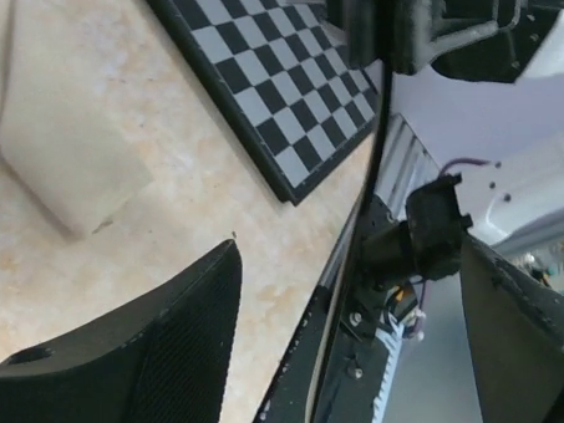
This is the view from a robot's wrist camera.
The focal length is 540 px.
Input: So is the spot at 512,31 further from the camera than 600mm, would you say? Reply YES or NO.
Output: NO
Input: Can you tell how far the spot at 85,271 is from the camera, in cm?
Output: About 38.0cm
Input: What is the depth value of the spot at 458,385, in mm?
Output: About 658mm
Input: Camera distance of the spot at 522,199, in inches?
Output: About 18.1in
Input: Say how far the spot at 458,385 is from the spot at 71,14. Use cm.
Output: About 58.1cm
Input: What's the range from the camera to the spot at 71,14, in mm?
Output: About 450mm
